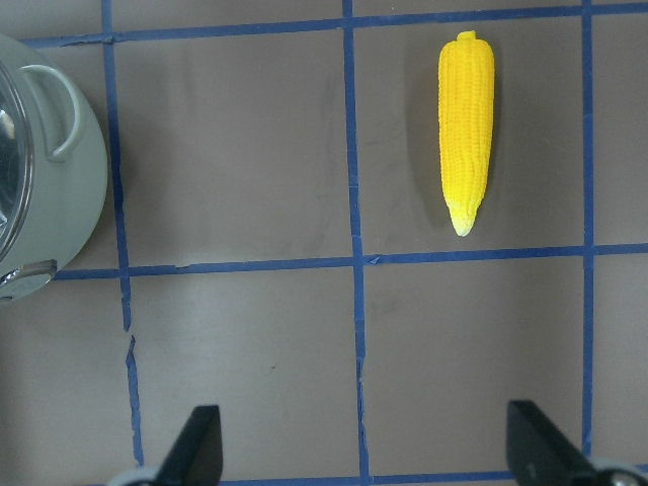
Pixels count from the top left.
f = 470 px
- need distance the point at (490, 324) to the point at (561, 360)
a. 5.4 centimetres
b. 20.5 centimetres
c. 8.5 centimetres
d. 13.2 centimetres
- c.
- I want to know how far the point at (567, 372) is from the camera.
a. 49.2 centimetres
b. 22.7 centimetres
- a.
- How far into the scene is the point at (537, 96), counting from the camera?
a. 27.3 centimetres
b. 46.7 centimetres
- b.
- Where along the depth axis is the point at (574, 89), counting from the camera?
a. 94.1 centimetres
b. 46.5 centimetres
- b.
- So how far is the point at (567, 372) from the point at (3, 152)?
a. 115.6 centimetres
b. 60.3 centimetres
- b.
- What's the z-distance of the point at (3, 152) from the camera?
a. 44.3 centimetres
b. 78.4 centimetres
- a.
